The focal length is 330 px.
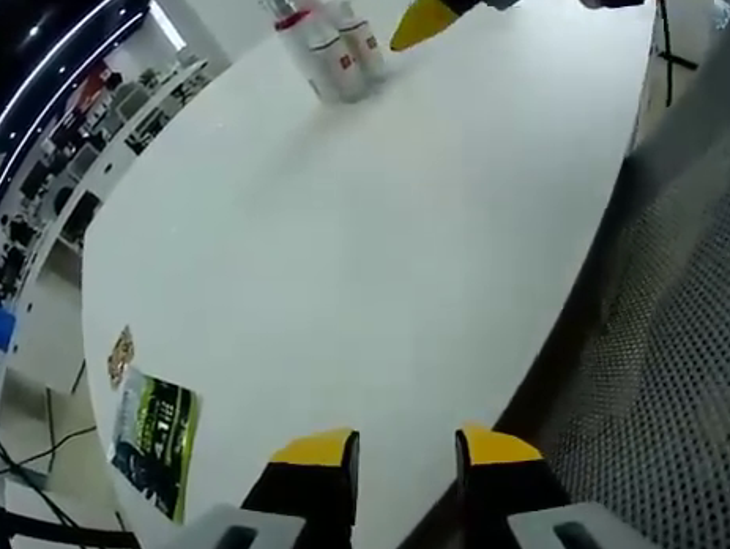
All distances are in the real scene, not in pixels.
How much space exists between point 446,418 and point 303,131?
33.8cm

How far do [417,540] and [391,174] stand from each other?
0.825 ft

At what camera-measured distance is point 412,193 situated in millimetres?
238

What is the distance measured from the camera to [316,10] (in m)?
0.282

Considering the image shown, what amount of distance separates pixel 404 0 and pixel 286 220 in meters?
0.694

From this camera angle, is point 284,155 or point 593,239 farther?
point 284,155

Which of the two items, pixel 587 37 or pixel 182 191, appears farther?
pixel 182 191

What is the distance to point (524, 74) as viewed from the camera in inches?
10.47

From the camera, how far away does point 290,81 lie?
19.59 inches

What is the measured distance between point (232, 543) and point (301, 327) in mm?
172

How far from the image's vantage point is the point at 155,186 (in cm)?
54.2

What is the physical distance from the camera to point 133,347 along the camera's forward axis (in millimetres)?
311

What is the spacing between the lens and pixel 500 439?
0.291 ft

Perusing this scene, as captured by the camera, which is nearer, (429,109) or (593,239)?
(593,239)

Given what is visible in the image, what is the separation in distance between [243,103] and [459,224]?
0.539 meters

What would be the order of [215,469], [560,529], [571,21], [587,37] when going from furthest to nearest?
[571,21]
[587,37]
[215,469]
[560,529]

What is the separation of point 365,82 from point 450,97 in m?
0.111

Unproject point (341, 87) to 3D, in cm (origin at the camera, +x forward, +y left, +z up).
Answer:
(33.8, 3.2, 21.2)

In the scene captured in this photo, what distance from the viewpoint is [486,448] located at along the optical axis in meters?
0.086

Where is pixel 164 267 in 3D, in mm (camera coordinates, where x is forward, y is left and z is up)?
(354, 245, 9)

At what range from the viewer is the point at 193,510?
0.180 m

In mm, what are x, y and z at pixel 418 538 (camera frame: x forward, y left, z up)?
(130, -23, -136)

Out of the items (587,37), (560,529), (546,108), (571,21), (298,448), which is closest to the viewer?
(560,529)
